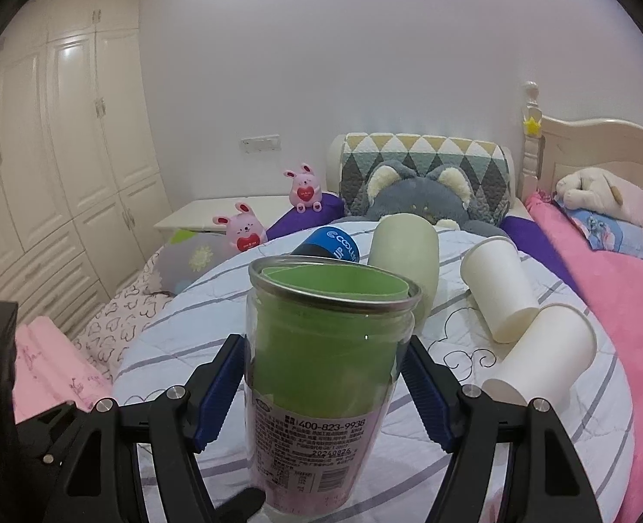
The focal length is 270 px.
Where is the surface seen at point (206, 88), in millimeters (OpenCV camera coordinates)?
(-635, -969, 1162)

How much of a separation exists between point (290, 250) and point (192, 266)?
2.553 feet

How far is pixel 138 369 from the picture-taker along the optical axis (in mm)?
210

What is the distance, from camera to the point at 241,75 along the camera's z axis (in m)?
1.07

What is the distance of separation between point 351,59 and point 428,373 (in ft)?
3.95

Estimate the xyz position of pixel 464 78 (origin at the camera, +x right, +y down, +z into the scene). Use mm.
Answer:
(564, -734, 762)

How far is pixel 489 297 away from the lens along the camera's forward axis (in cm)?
20.5

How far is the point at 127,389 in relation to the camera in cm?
18.9

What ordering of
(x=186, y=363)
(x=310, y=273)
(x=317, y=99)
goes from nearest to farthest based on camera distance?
1. (x=310, y=273)
2. (x=186, y=363)
3. (x=317, y=99)

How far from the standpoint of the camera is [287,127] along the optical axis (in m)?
1.17

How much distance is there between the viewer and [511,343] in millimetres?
195

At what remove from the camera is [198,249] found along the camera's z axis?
1044 millimetres

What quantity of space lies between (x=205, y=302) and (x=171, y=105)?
64.66 inches

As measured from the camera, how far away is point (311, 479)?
0.267ft

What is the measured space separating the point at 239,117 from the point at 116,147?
0.89m

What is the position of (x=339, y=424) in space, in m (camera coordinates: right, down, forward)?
(0.006, 0.055, 0.078)

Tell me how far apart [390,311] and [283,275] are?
0.159 ft

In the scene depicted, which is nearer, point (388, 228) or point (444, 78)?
point (388, 228)

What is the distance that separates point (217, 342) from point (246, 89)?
1314 millimetres

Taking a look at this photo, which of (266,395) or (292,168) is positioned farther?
(292,168)

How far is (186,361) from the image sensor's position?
0.22 metres

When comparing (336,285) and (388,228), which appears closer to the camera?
(336,285)

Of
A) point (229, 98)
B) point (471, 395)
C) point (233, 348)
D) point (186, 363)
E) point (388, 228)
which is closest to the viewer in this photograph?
point (471, 395)
